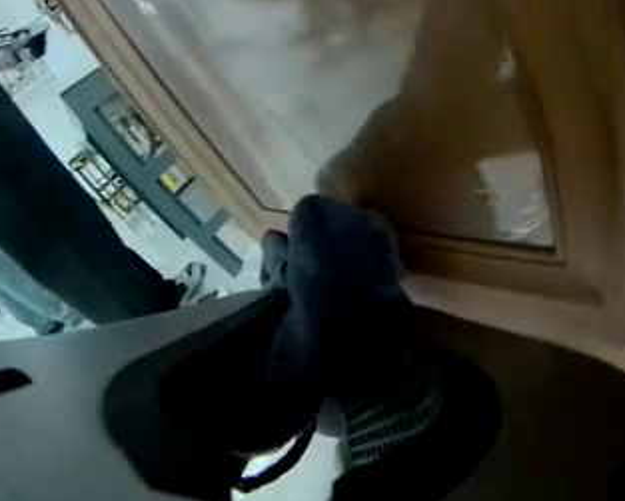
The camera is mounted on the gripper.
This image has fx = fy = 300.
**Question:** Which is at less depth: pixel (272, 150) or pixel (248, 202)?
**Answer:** Pixel (272, 150).

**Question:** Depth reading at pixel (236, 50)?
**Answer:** 84 millimetres.

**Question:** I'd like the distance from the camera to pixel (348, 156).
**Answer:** 100 millimetres.

